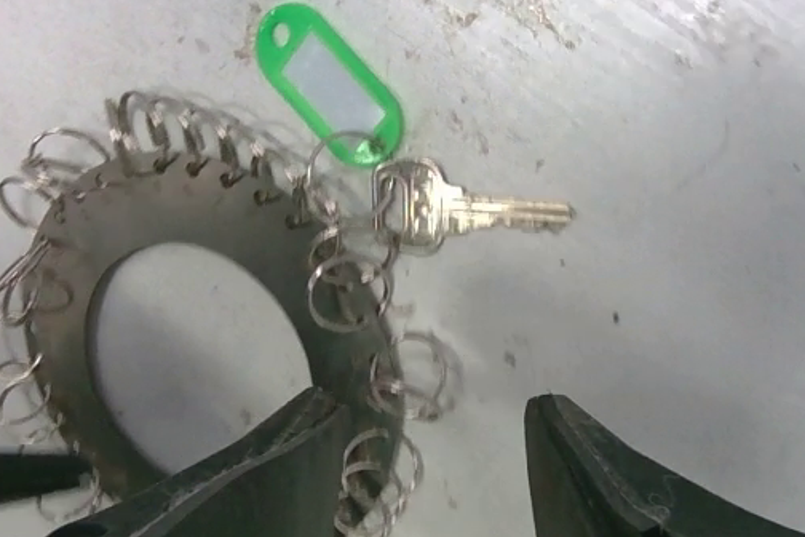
After a left-right flip of the image, is the silver key seen at x=448, y=211 to the right or left of the green tag seen at x=321, y=77? Left
For the green tag seen at x=321, y=77 to have a larger x coordinate than the silver key seen at x=448, y=211, which way must the x-axis increase across the image: left or right? Left
